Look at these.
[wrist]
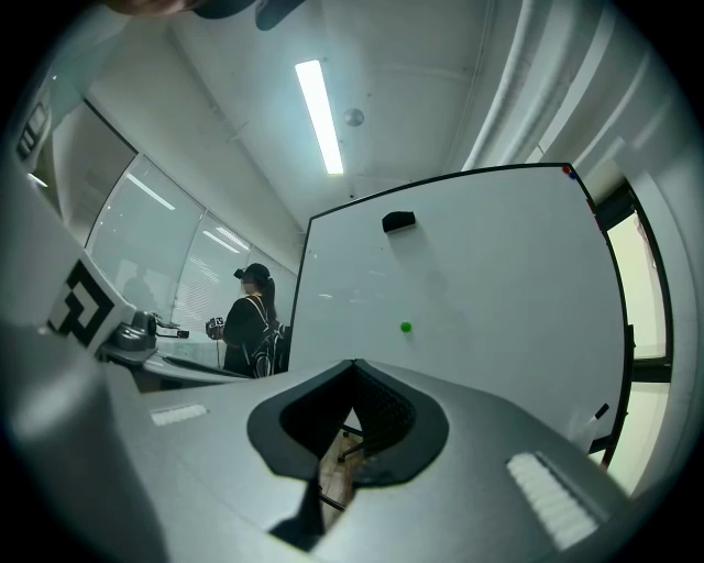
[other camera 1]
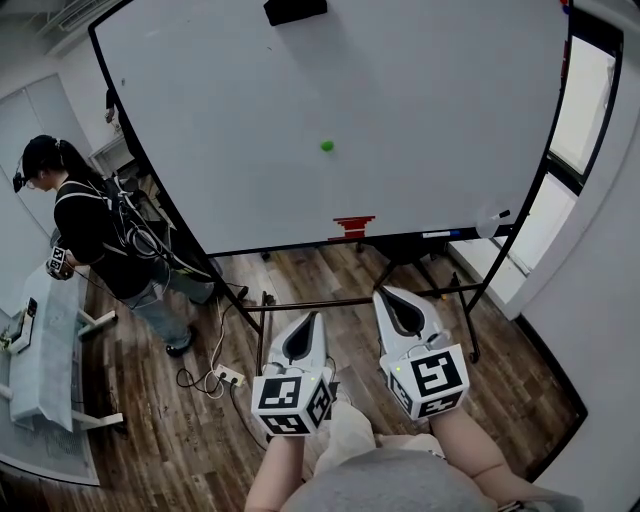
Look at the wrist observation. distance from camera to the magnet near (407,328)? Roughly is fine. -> 0.5m
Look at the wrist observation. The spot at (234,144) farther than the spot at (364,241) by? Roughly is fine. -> 1.2m
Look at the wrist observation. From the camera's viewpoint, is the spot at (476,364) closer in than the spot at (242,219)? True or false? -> True
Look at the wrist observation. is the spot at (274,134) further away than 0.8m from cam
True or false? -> True
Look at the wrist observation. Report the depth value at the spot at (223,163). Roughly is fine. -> 1.8m
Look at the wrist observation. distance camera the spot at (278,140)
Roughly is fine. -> 1.9m
